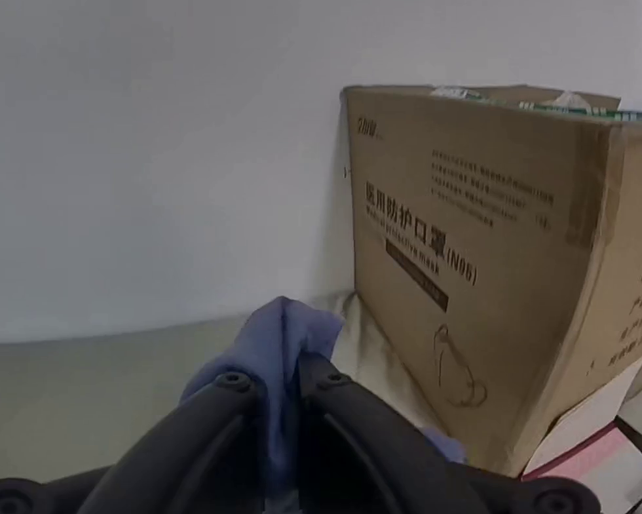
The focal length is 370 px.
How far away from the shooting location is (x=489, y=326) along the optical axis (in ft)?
1.441

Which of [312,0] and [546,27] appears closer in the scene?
[312,0]

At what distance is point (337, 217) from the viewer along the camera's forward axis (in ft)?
2.803

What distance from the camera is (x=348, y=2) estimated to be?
0.642 m

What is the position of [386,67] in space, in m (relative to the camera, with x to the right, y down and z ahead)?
(0.150, -0.403, 0.726)

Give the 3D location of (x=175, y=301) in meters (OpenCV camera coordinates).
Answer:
(-0.336, 0.110, 0.822)

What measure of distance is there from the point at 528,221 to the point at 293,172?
0.529 metres

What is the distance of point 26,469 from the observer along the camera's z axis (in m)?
0.441

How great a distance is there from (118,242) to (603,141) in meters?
0.825

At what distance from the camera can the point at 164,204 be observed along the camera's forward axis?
2.357 ft

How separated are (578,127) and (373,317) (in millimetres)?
651

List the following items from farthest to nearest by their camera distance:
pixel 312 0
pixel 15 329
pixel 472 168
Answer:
1. pixel 15 329
2. pixel 312 0
3. pixel 472 168

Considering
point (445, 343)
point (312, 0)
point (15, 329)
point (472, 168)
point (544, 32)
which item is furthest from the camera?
point (544, 32)

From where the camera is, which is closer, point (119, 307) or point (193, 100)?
point (193, 100)

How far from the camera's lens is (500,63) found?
79.3cm

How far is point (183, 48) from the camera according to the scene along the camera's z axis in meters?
0.594

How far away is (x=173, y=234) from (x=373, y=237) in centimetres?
42.3

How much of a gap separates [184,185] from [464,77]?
2.275 feet

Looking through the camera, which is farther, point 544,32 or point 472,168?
point 544,32

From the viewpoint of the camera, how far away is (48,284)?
0.709 m

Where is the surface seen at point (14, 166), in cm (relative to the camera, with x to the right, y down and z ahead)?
(-63.5, -17.0, 57.7)

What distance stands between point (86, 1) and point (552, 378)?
931mm

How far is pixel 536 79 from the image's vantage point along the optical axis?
0.845 metres
